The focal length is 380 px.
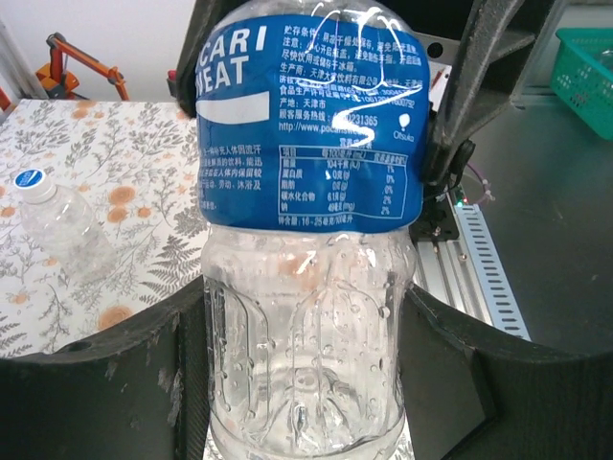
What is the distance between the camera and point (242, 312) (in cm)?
10.4

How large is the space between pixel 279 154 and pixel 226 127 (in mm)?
16

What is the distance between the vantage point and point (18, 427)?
0.049 meters

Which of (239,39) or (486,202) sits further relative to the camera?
(486,202)

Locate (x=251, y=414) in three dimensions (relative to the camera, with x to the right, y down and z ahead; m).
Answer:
(-0.015, 0.053, 0.108)

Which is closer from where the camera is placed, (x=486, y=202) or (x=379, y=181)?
(x=379, y=181)

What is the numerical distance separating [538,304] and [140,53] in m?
0.815

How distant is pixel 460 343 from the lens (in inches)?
3.04

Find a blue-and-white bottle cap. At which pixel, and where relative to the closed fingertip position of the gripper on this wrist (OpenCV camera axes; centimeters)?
[29, 180], offset (-27.6, -6.9, 22.3)

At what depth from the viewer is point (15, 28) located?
2.312 feet

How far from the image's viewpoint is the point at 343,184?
91mm

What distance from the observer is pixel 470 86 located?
9.0cm

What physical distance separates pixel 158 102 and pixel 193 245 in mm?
378

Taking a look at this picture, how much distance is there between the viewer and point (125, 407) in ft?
0.228

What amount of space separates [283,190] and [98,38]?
82.5 cm

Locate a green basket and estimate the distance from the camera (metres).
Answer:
(584,62), 0.684 metres

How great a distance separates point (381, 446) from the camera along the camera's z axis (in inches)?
4.49

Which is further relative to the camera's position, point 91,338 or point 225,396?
point 225,396

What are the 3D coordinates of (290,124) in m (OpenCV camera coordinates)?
(-0.003, -0.025, 0.087)
